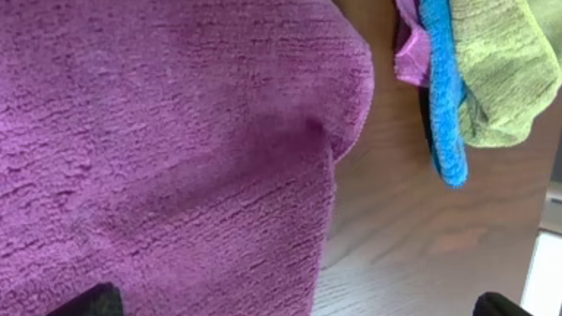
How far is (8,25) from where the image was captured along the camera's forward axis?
0.543 ft

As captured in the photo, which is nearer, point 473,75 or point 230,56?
point 230,56

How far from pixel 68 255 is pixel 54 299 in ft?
0.061

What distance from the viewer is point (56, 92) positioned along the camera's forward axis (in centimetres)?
18.0

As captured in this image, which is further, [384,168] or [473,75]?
[384,168]

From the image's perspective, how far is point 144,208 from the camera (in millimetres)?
214

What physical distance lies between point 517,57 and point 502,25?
1.15 inches

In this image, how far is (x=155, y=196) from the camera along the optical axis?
0.217 m

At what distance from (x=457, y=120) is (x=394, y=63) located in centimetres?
6.2

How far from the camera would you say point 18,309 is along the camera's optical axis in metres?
0.187

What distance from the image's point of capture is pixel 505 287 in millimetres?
546

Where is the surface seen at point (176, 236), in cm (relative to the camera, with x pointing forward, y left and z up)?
(22.2, 4.8, -3.6)

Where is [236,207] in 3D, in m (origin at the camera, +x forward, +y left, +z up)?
(0.236, 0.022, -0.024)

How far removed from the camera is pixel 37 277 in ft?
0.622

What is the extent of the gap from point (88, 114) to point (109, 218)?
45 mm

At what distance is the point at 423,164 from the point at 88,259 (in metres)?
0.257

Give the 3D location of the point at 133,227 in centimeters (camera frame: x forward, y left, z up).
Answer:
(21.2, 6.5, -3.1)

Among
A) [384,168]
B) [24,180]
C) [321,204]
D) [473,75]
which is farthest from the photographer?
[384,168]

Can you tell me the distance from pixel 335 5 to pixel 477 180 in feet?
0.834

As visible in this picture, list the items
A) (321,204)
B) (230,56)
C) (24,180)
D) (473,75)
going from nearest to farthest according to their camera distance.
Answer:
(24,180), (230,56), (321,204), (473,75)

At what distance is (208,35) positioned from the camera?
0.219 m

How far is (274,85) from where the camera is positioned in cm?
25.0

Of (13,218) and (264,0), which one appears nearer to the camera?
(13,218)
